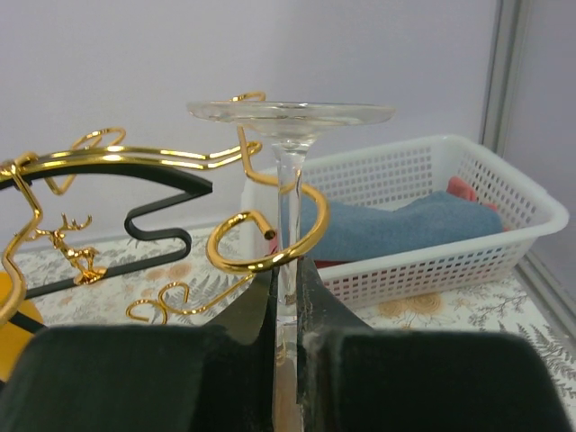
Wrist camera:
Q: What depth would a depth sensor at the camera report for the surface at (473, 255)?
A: 37.3 centimetres
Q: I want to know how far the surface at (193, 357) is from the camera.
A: 3.2 centimetres
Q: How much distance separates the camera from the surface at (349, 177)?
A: 57.0 centimetres
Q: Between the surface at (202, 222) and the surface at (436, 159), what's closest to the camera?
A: The surface at (436, 159)
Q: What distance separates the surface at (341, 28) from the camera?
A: 49.5 centimetres
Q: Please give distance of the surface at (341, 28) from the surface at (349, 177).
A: 21.8 centimetres
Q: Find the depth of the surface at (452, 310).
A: 41.1 centimetres
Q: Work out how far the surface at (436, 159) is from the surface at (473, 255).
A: 23.6 centimetres
